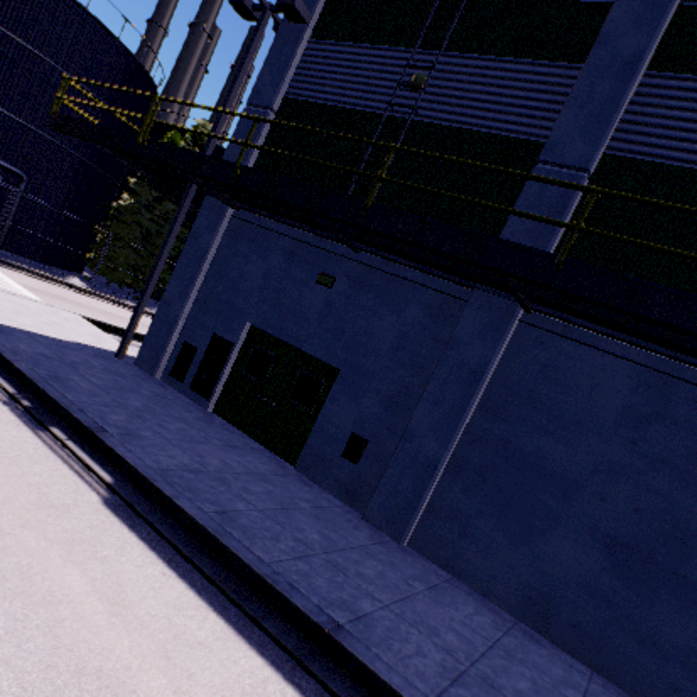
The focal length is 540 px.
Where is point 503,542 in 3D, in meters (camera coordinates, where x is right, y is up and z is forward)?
(2.69, -3.40, 9.17)

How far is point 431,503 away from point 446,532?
58 centimetres

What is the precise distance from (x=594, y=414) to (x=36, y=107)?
2891cm

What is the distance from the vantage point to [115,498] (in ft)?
23.2

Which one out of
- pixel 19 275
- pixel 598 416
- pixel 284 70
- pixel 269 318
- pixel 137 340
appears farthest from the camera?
pixel 19 275

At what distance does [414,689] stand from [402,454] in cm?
515

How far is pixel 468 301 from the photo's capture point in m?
10.4

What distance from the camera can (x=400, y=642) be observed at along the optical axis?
20.4ft

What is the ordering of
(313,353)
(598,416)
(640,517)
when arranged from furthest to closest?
(313,353), (598,416), (640,517)

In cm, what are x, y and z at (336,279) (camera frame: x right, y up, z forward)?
(-27, 147, 1217)

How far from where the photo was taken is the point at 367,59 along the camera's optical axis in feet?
43.2

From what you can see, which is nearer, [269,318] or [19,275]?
[269,318]

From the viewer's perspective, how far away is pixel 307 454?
11.5m

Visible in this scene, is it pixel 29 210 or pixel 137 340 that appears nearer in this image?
pixel 137 340

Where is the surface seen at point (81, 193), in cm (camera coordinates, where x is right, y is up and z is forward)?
(-1486, 849, 3060)

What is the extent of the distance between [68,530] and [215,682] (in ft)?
8.24

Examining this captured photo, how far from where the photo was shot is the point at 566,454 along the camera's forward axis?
29.7 ft

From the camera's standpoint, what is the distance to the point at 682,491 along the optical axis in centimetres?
816

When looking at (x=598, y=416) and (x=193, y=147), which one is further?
(x=193, y=147)

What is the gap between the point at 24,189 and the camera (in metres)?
27.1

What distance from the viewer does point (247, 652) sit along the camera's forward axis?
5.13 m

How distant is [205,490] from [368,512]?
140 inches

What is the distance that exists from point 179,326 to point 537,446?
9.38 metres
